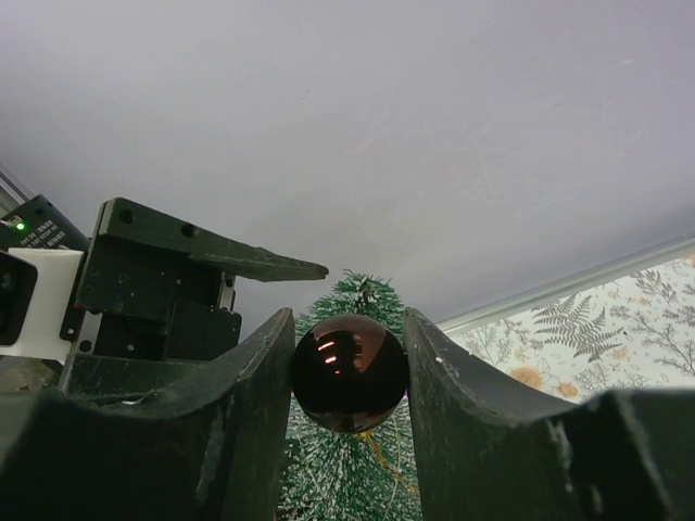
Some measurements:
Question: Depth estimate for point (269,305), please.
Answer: The camera is 75.4 centimeters from point (269,305).

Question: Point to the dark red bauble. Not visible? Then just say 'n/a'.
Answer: (350,372)

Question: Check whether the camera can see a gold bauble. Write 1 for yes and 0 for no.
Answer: 0

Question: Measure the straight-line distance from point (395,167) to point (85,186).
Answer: Looks like 45.8 centimeters.

